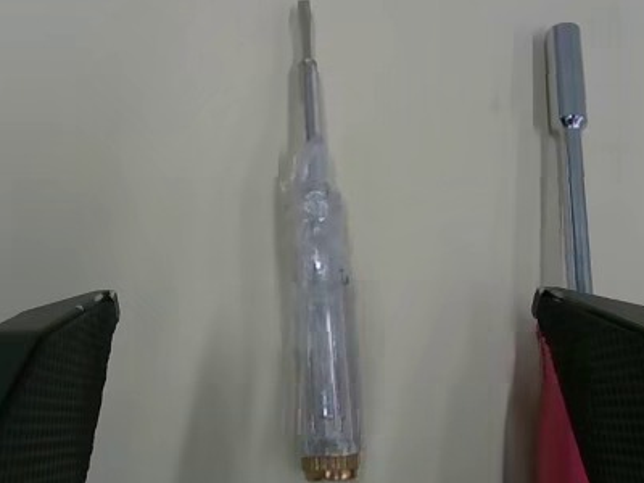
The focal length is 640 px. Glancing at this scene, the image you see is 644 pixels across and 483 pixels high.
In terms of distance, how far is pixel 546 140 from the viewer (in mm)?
170

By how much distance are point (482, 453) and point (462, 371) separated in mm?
18

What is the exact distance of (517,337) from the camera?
15.0 cm

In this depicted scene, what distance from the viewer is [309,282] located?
0.151 m

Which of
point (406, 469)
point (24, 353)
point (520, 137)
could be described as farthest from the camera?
point (520, 137)

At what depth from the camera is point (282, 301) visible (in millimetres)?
149

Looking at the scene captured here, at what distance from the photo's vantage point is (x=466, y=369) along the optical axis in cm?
14.6

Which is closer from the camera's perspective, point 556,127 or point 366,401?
point 366,401

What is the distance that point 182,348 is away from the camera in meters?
0.144

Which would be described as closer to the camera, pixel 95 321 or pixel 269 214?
pixel 95 321

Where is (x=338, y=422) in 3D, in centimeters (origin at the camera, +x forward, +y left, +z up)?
(14.0, -0.3, -4.0)

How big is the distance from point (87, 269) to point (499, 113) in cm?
11.4

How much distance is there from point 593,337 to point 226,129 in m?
0.108

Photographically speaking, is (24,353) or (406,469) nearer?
(24,353)

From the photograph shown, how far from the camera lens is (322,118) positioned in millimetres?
168

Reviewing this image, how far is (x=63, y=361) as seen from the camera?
0.250ft

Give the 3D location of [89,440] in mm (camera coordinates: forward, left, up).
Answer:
(87, 33, -28)

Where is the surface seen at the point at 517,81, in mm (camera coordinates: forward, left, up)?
(177, -53, 43)

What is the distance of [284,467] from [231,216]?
0.060 metres

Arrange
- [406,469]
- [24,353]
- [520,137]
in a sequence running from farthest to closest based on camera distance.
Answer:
[520,137], [406,469], [24,353]

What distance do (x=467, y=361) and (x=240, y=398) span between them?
52mm

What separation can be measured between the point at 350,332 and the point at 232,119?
6.3cm

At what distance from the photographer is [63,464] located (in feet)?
0.246
